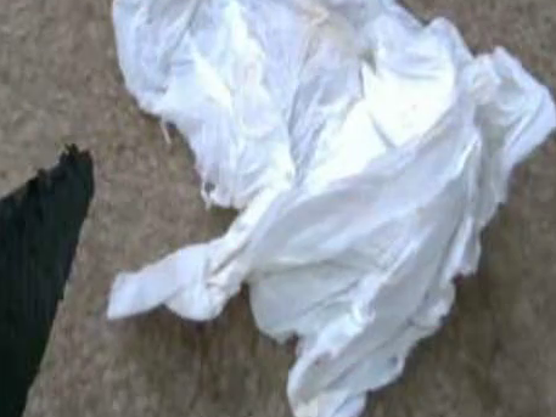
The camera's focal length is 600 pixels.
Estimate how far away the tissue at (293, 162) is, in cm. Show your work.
Real span ≈ 10.4 cm
Opposite edges: (115, 39), (459, 277)
Apparent span = √((459 − 115)² + (277 − 39)²) = 418 px
Depth = focal length × real span / apparent span = 600 × 10.4 / 418 = 14.9 cm
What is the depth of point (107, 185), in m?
0.15
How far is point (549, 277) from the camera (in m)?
0.16
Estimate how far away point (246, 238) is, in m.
0.13
